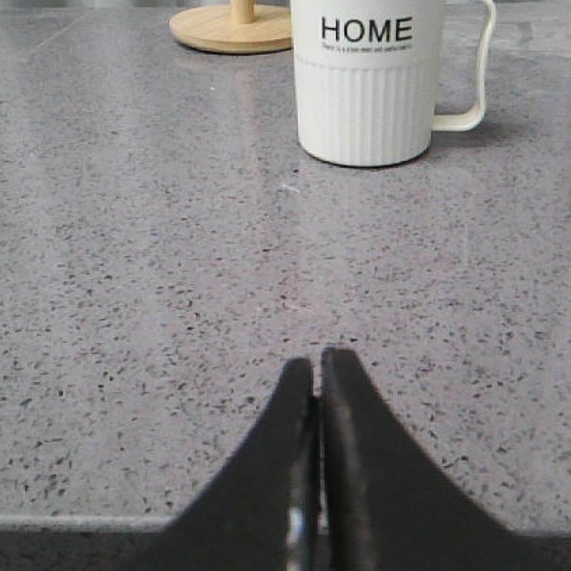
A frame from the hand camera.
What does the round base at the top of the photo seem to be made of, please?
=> Light-coloured wood.
what in-plane offset gets the end effector aligned with the cup seen at (370, 62) in the wrist cam view
Give it in inches. A rough figure will do.
=> Approximately 1 inch to the right and 1 inch up.
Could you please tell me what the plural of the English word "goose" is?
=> Geese
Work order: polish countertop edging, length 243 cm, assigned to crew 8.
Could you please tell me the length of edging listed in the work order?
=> 243 cm
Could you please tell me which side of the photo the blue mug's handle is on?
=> Right side, but the mug is white.
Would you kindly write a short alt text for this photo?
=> A gripper points across a speckled grey counter towards a mug and a round base.
Along the approach direction, how far must the gripper still advance to reach the cup seen at (370, 62) in inches? A rough figure will do.
=> About 9 inches along the axis.
